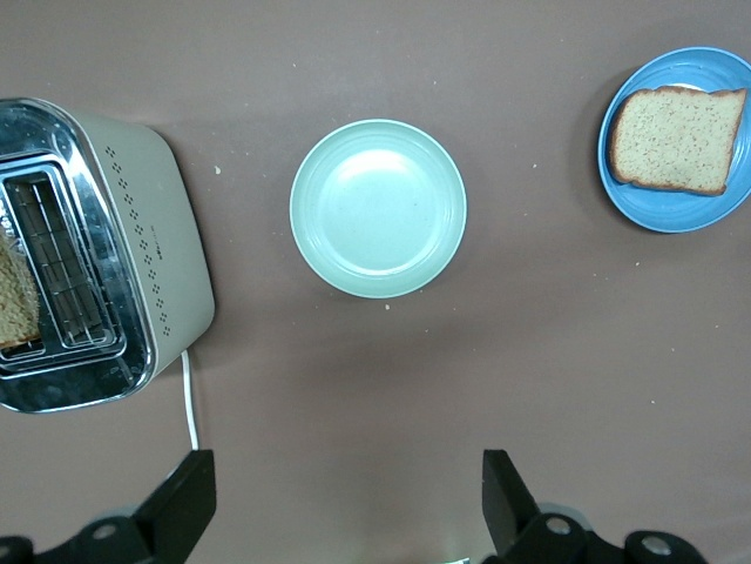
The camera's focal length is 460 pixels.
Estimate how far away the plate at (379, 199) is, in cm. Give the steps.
Real size ≈ 19.8 cm
Opposite edges: (378, 120), (378, 297)
Apparent size = 297 - 120 = 177 px
Distance from the camera = focal length · real size / apparent size = 460 · 19.8 / 177 = 51.5 cm
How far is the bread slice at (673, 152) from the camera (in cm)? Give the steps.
Real size ≈ 11.0 cm
Opposite edges: (669, 190), (681, 87)
Apparent size = √((681 - 669)² + (190 - 87)²) = 104 px
Distance from the camera = focal length · real size / apparent size = 460 · 11.0 / 104 = 48.7 cm
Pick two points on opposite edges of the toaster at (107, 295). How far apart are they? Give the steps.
Real size ≈ 24.2 cm
Opposite edges: (107, 119), (107, 401)
Apparent size = 401 - 119 = 282 px
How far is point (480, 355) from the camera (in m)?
0.577
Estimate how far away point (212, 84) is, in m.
0.497
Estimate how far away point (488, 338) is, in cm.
57.3
